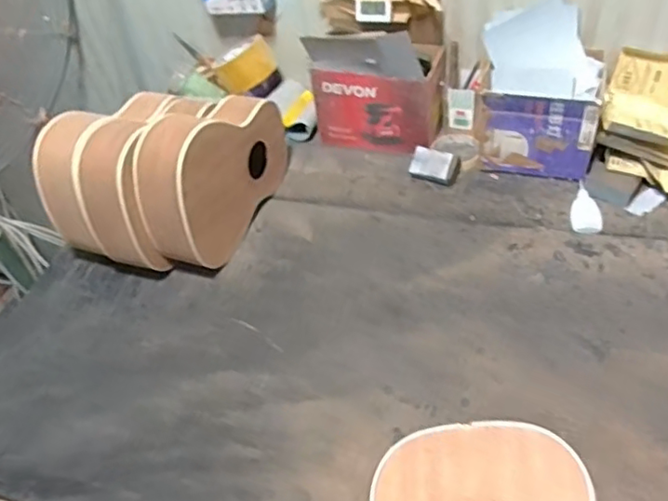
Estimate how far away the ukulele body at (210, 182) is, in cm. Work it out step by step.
Edge pixels: (219, 101), (218, 268)
True size ~ 24.1 cm
Apparent size = sqrt((219 - 218)**2 + (268 - 101)**2) = 167 px
Focal length ~ 590 px
Depth = focal length * true size / apparent size = 590 * 24.1 / 167 = 85.1 cm
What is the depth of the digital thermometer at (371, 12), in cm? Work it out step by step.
Edge pixels: (354, 10), (391, 11)
True size ~ 5.8 cm
Apparent size = sqrt((391 - 354)**2 + (11 - 10)**2) = 37 px
Depth = focal length * true size / apparent size = 590 * 5.8 / 37 = 92.5 cm
